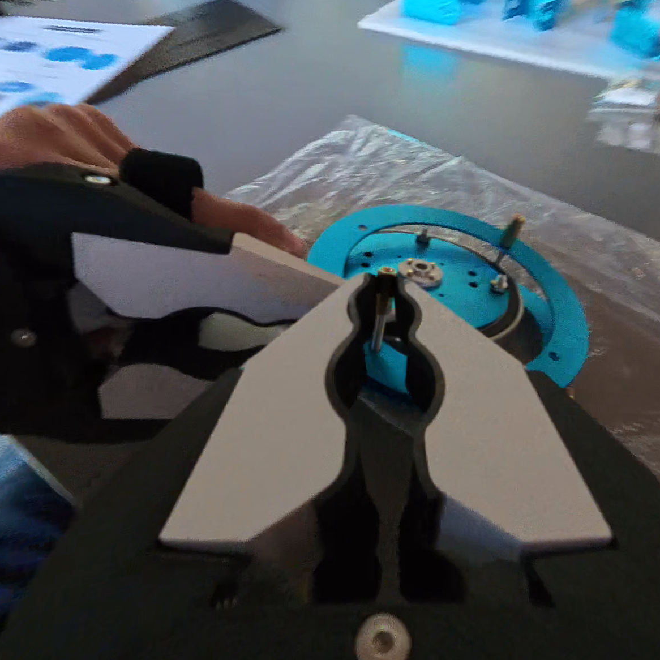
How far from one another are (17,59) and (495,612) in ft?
2.002

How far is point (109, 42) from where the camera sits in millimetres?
492

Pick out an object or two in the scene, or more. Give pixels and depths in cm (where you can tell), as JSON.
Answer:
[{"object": "small brass-tipped standoff", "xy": [383, 304]}, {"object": "clear plastic bag", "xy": [642, 345]}, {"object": "blue ring assembly", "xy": [525, 257]}, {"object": "white tray", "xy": [525, 45], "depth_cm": 38.0}, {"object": "dark table", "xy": [318, 81], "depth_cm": 39.6}]

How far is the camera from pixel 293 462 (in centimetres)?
7.7

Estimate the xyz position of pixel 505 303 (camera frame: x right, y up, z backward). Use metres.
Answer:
(0.076, 0.012, -0.186)

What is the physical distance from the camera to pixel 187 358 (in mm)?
167

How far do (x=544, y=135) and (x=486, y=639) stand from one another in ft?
1.107

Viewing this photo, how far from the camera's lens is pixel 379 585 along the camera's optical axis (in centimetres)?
16.0

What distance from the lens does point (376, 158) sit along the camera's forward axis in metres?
0.315

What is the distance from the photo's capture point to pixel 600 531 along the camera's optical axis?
6.0cm

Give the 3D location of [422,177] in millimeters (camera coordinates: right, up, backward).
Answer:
(63, 100, -294)

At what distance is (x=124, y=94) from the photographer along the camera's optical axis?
1.385 feet

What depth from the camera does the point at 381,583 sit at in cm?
16.0

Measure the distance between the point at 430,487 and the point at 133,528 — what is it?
4.3cm

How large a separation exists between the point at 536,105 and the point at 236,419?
1.154 feet
